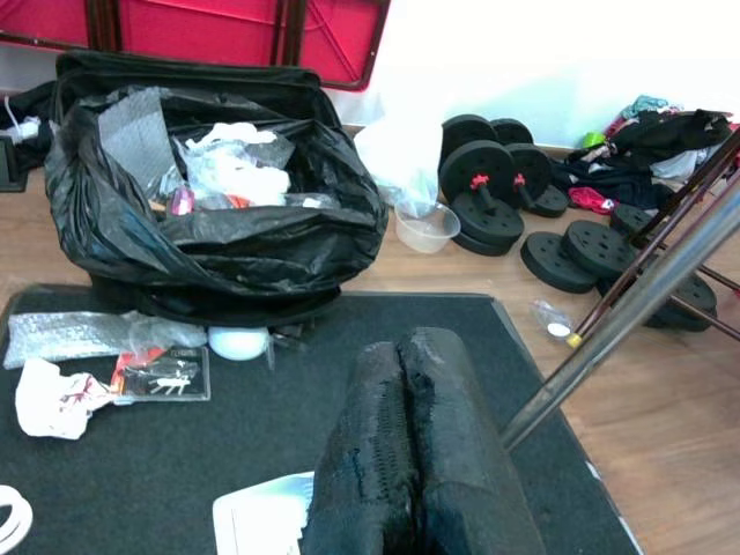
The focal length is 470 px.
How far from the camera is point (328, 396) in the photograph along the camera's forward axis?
0.71 meters

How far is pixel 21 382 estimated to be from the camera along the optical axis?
0.57 m

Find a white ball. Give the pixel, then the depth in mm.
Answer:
(238,342), 712 mm

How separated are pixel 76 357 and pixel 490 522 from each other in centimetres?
71.5

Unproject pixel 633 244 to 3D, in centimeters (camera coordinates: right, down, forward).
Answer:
(66.3, -8.1, 120.3)

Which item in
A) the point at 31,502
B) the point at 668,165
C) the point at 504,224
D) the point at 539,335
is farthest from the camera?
the point at 668,165

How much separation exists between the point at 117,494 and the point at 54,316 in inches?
11.33

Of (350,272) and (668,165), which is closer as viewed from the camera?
(350,272)

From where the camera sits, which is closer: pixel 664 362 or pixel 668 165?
pixel 664 362

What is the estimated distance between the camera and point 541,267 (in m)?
1.08

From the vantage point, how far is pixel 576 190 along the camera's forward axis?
56.19 inches

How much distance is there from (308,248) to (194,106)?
0.31 m

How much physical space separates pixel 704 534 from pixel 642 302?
27.53 inches

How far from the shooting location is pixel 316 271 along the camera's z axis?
2.398ft

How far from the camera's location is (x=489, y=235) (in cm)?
107.1

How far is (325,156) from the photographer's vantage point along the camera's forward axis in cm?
81.1

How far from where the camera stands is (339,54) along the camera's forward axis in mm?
1076

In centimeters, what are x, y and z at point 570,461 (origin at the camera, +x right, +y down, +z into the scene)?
(31.2, 29.7, 74.5)
